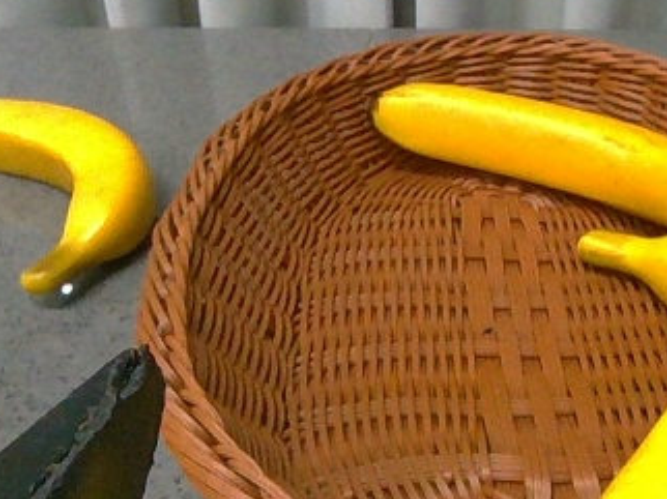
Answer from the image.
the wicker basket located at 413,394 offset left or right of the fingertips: left: 0.5 cm
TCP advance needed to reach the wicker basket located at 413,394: 13.9 cm
